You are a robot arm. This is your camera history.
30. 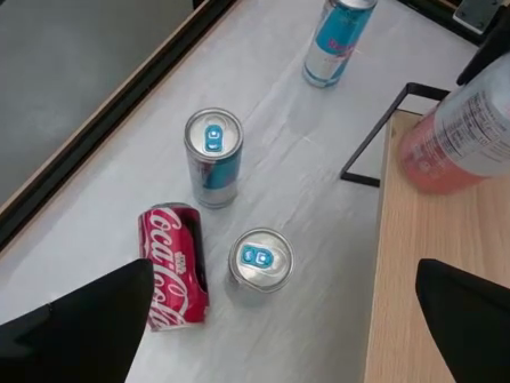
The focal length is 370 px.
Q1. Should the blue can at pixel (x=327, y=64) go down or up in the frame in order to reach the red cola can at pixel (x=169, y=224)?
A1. Down.

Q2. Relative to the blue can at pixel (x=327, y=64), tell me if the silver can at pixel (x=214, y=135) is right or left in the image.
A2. Left.

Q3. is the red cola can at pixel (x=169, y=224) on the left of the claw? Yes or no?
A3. Yes.

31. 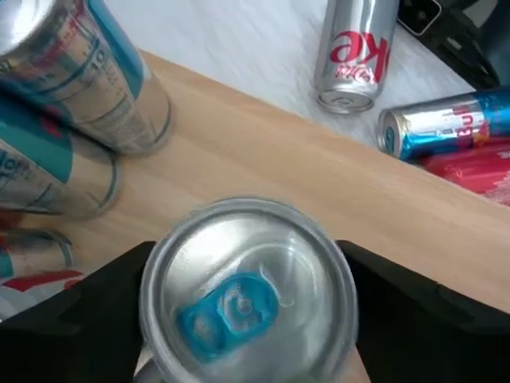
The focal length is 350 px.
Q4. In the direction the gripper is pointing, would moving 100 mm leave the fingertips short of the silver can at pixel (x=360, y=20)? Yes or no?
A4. Yes.

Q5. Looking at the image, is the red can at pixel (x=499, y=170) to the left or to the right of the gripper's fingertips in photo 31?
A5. Right.

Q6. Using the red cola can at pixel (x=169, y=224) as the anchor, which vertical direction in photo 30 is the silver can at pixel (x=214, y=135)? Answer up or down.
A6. Up.

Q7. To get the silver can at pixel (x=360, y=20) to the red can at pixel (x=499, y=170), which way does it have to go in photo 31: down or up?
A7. Down.

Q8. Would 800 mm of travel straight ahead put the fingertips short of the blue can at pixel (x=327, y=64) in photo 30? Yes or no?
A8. No.

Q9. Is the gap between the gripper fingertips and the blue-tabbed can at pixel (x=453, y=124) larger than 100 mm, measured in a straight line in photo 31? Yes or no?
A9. Yes.

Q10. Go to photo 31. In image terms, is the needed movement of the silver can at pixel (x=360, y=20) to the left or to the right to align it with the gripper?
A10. Left.

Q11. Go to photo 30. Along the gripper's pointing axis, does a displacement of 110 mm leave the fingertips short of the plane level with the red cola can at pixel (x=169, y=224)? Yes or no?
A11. Yes.

